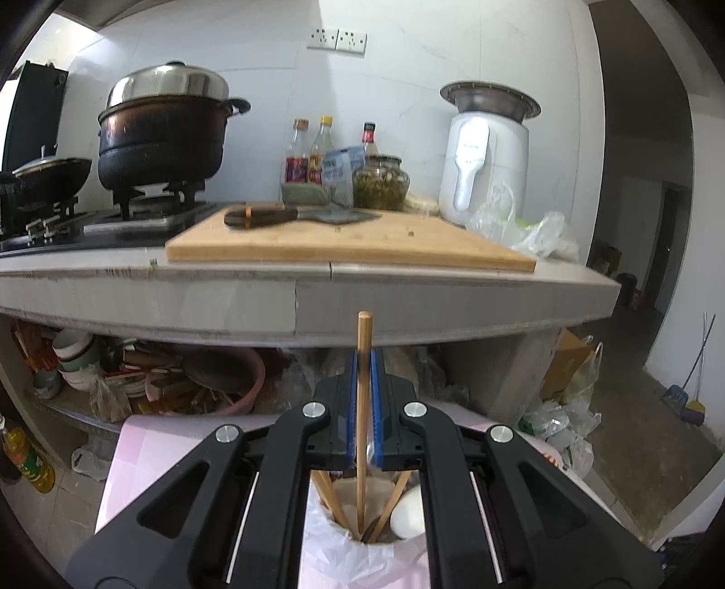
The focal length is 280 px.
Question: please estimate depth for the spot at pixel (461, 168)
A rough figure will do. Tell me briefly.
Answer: From the viewpoint of this photo, the spot at pixel (461, 168) is 55 centimetres away.

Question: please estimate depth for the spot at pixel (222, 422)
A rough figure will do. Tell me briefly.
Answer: From the viewpoint of this photo, the spot at pixel (222, 422) is 37 centimetres away.

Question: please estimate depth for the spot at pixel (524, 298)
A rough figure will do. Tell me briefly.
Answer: From the viewpoint of this photo, the spot at pixel (524, 298) is 31 centimetres away.

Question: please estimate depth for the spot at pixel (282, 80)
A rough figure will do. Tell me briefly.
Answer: From the viewpoint of this photo, the spot at pixel (282, 80) is 59 centimetres away.

